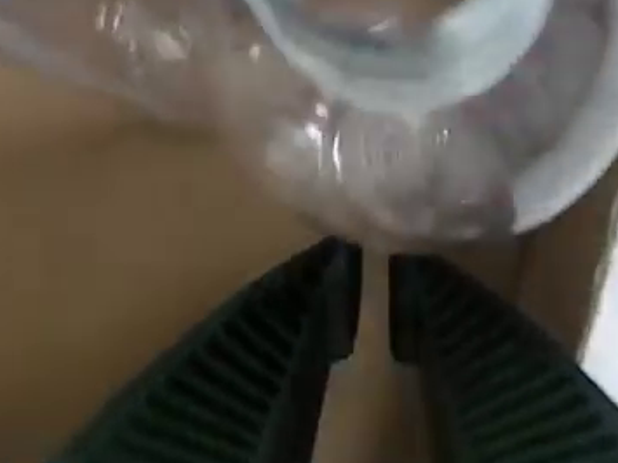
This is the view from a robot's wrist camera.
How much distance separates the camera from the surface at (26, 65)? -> 17.0 cm
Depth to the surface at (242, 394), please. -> 10.3 cm
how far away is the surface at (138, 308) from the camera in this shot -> 16.5 cm
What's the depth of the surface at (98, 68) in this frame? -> 16.5 cm
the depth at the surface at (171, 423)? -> 9.8 cm
